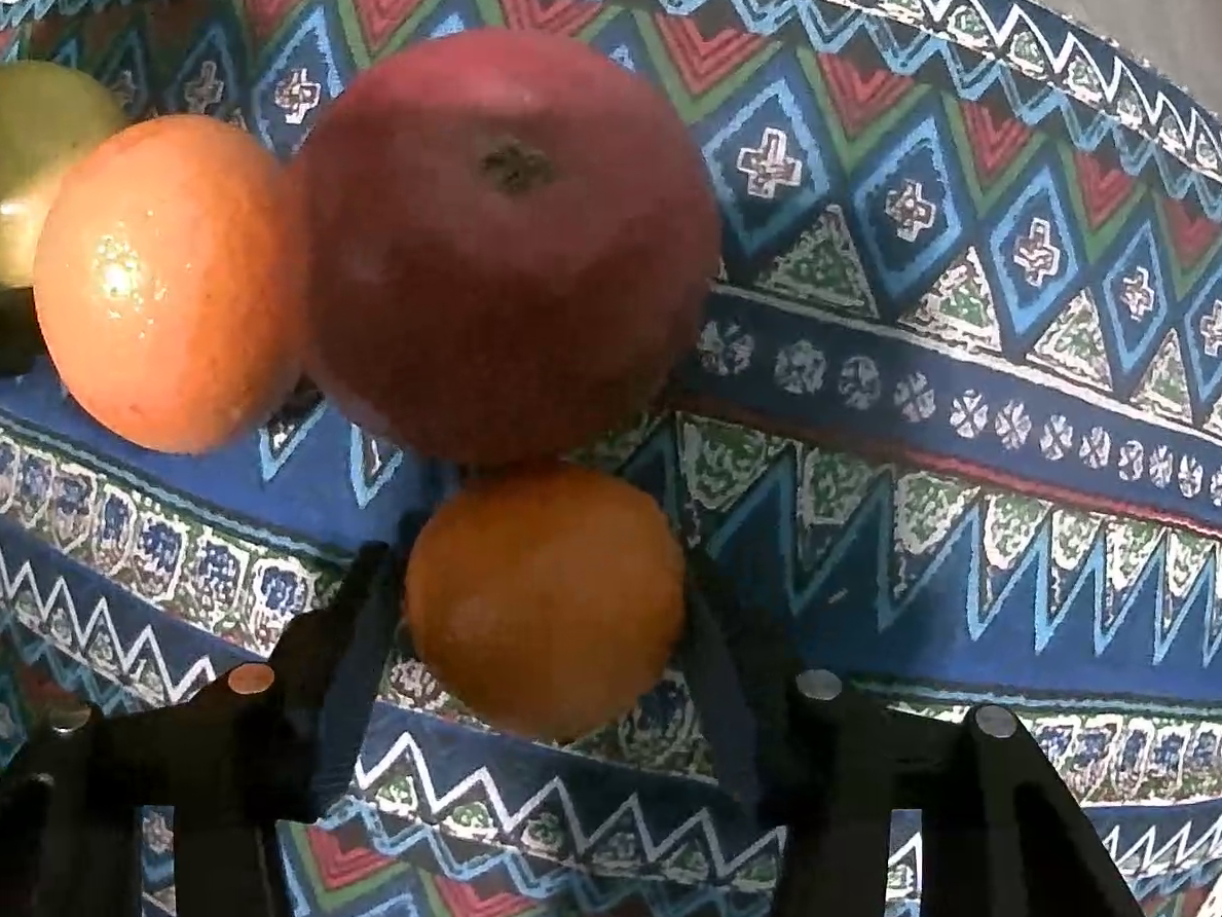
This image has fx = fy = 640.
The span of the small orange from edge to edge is 0.04 metres.
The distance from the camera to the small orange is 0.09 metres.
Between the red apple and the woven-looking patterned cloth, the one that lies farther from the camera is the woven-looking patterned cloth.
